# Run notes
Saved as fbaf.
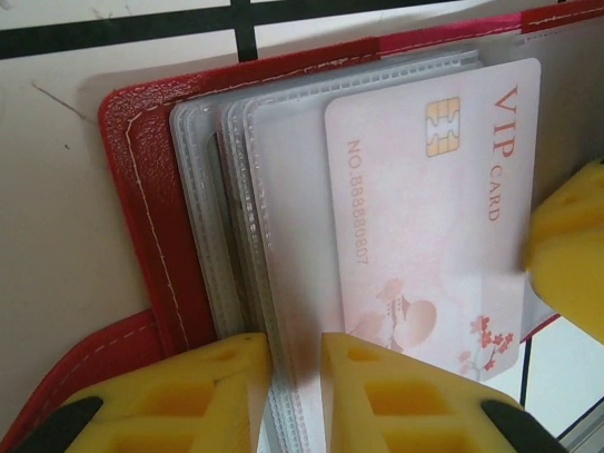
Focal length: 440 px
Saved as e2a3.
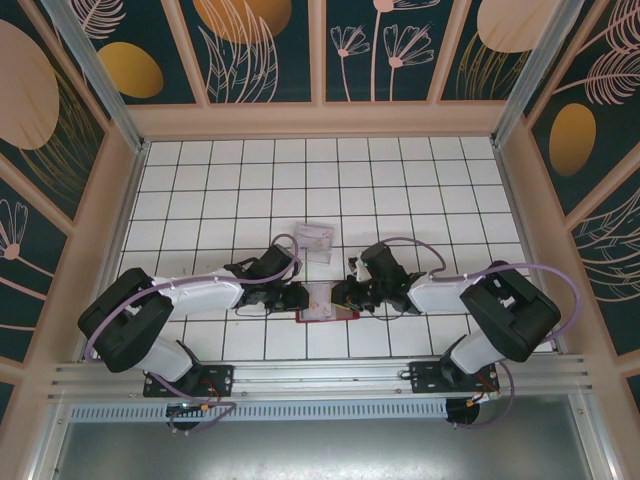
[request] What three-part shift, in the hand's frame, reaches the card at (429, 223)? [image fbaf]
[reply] Right: 30 mm, up: 23 mm, forward: 15 mm.
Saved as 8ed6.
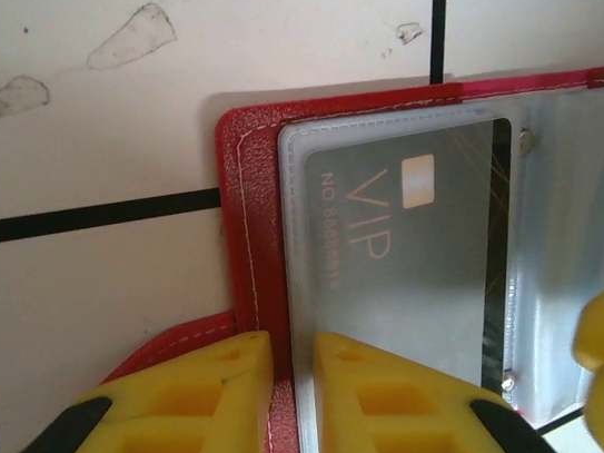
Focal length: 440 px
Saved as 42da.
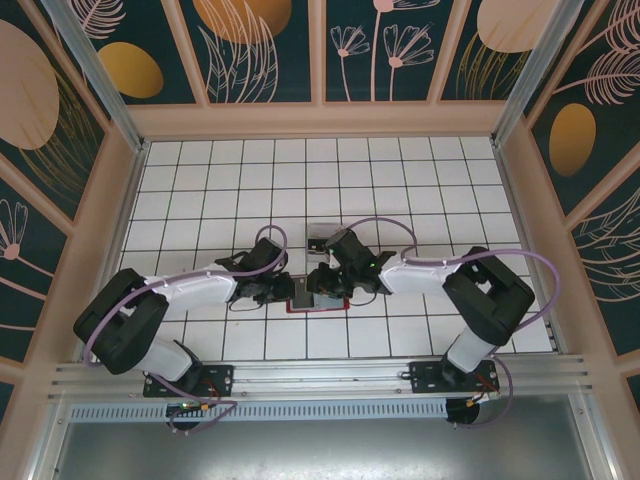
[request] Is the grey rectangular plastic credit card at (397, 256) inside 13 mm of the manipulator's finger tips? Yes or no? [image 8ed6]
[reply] No.
